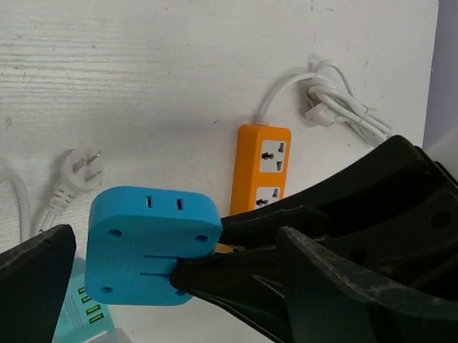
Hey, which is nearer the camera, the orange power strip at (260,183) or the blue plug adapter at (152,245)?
The blue plug adapter.

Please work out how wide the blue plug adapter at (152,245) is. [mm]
55 mm.

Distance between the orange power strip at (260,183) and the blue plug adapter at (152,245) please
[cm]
25.6 cm.

